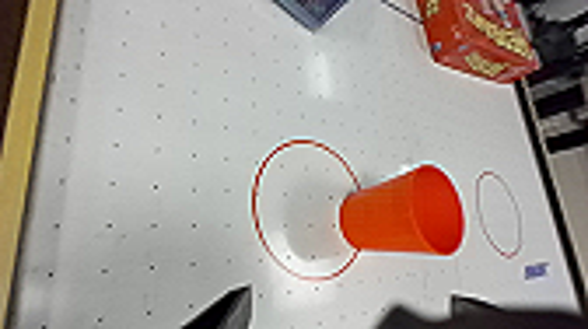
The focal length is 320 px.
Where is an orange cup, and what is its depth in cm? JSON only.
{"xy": [404, 211], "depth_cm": 23.1}
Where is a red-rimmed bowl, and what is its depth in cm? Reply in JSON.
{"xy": [292, 218], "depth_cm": 26.7}
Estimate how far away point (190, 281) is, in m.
0.210
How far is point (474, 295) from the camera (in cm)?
38.1
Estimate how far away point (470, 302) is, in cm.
11.2
